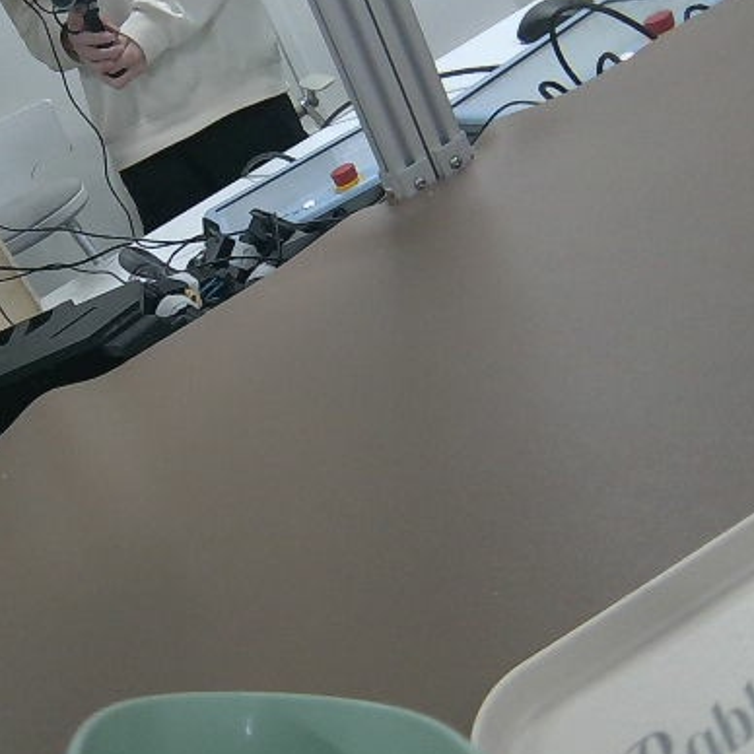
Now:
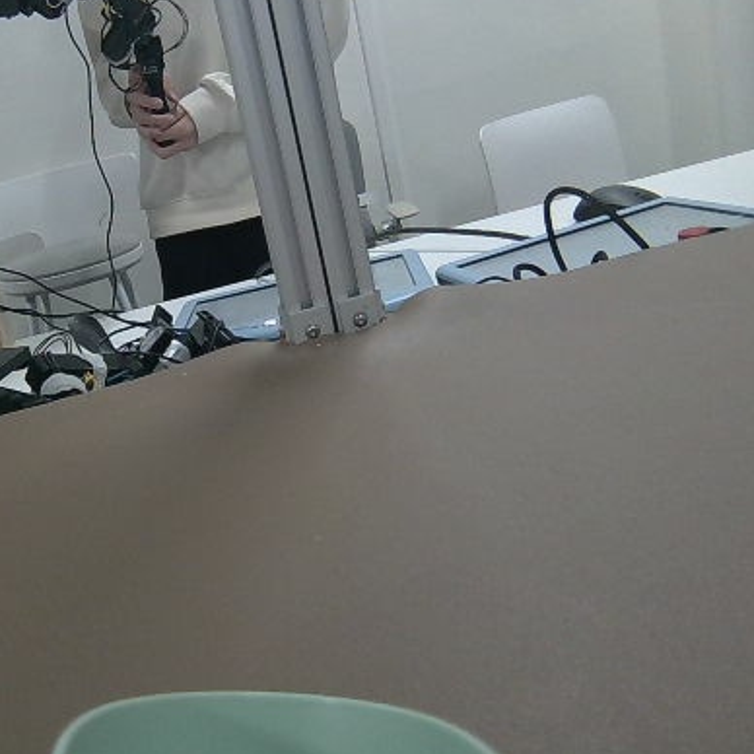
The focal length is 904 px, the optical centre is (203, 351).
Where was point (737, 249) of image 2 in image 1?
[742, 14]
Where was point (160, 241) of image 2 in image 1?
[127, 171]
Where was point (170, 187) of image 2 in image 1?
[125, 116]
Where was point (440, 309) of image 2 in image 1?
[513, 136]
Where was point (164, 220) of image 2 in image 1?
[127, 150]
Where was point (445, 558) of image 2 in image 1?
[693, 292]
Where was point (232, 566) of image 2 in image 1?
[519, 355]
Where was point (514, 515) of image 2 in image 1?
[721, 250]
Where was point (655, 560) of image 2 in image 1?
out of view
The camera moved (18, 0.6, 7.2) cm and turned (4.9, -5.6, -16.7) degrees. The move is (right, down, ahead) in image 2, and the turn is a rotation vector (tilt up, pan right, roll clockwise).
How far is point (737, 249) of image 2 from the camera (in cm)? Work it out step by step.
Match in image 1: (742, 14)
Lens distortion: small
With the camera's turn undone = (742, 14) rotated by (-4.9, 5.6, 16.7) degrees = (924, 266)
Shift in x = 924 - 737 = 187 px
Pixels from centre = 924 - 203 = 721 px
Depth = (focal length × move right - pixels from centre × move ahead) / shift = (904 × 18 - 721 × 7.2) / 187 = (16272 - 5191.2) / 187 = 11080.8 / 187 = 59.3 cm
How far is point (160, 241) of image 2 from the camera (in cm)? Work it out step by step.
Match in image 1: (127, 171)
Lens distortion: small
With the camera's turn undone = (127, 171) rotated by (-4.9, 5.6, 16.7) degrees = (258, 248)
Shift in x = 258 - 160 = 98 px
Pixels from centre = 258 - 203 = 55 px
Depth = (focal length × move right - pixels from centre × move ahead) / shift = (904 × 18 - 55 × 7.2) / 98 = (16272 - 396) / 98 = 15876 / 98 = 162.0 cm
